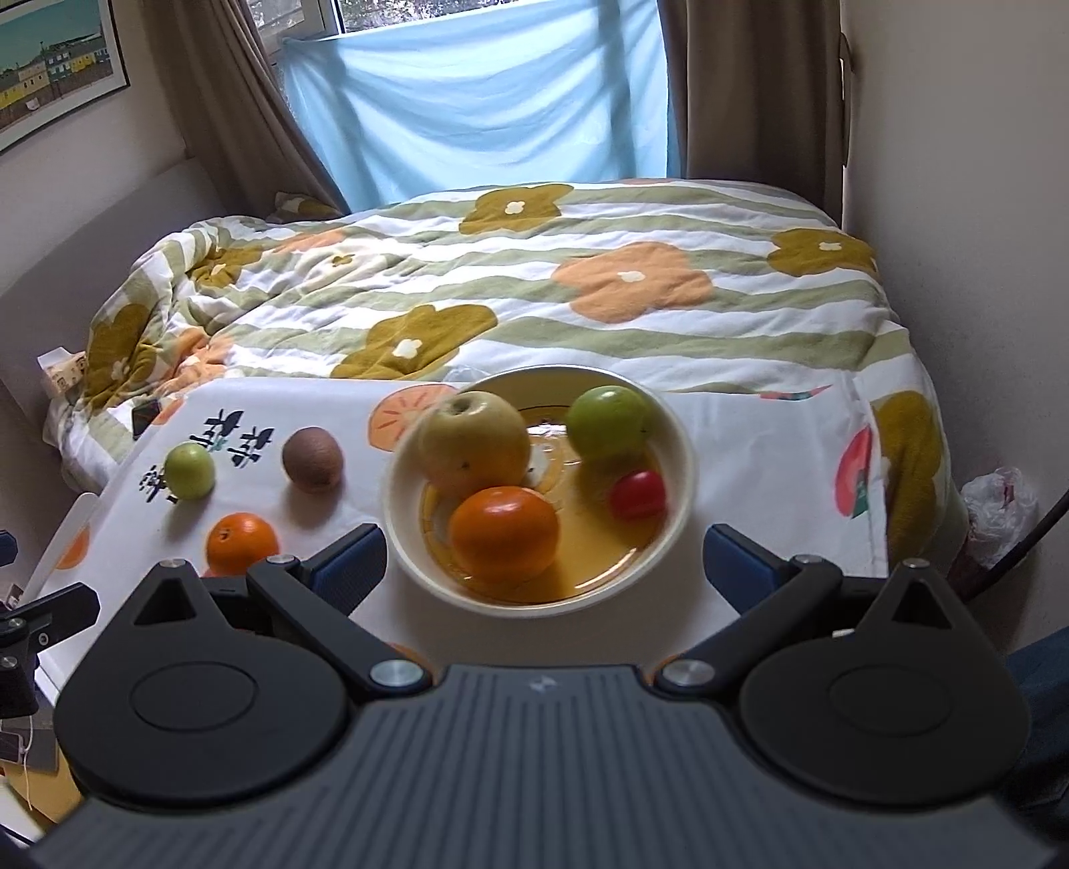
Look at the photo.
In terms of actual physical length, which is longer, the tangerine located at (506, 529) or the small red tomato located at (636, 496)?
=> the tangerine
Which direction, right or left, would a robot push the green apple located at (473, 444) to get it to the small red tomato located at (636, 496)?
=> right
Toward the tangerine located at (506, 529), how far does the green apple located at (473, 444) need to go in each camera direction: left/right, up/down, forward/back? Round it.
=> 2 cm right, 4 cm down, 4 cm back
